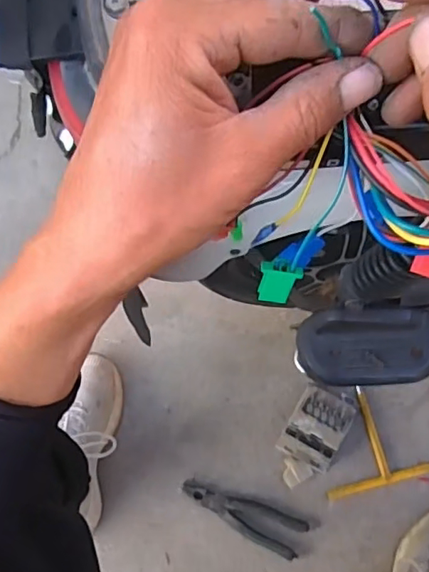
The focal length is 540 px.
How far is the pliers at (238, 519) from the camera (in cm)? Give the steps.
Edges: (187, 479), (304, 533)
Physical size parallel to the image plane ≈ 18.8 cm
Size in the image = √((304 - 187)² + (533 - 479)²) = 129 px
Depth = focal length · physical size / size in the image = 540 · 18.8 / 129 = 78.7 cm
